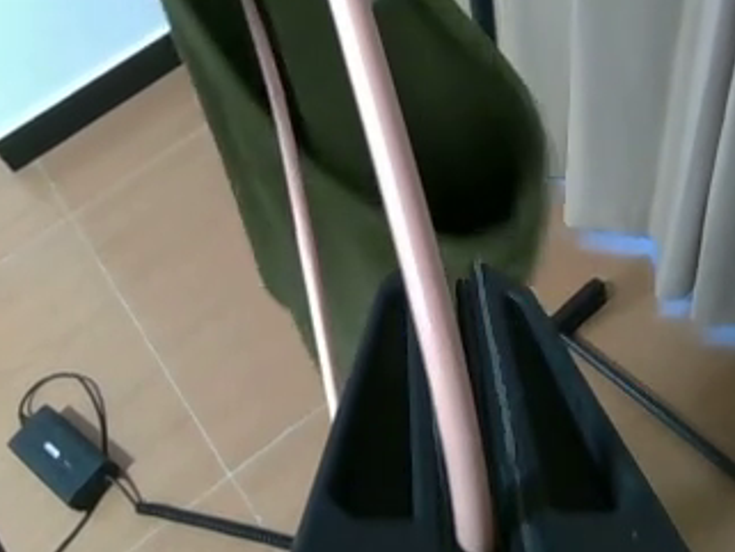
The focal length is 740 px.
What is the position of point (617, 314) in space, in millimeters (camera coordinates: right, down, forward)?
(397, 63, 1162)

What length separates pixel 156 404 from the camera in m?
1.360

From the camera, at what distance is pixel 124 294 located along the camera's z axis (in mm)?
1533

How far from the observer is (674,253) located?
3.434 feet

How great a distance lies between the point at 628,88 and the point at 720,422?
0.497 metres

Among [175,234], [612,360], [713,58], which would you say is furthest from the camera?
[175,234]

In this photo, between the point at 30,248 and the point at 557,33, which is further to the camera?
the point at 30,248

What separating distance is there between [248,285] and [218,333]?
0.363ft

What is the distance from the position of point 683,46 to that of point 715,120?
0.099 m

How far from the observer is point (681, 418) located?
1.037 meters

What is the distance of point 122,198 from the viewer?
1.696m

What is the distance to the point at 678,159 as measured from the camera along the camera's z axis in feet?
3.004

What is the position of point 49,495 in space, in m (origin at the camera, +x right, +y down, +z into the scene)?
(-0.562, 0.392, 1.320)

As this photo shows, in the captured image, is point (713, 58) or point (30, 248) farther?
point (30, 248)

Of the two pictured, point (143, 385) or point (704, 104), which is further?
point (143, 385)

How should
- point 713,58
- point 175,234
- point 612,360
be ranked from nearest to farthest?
1. point 713,58
2. point 612,360
3. point 175,234

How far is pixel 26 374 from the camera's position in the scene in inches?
58.81

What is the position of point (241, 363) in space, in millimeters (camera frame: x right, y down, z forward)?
(-224, 159, 1347)

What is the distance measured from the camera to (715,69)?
2.520 feet

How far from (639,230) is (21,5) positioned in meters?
1.430

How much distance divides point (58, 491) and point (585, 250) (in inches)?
38.54

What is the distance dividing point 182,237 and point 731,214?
106.4 cm

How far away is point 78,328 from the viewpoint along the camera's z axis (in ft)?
4.985
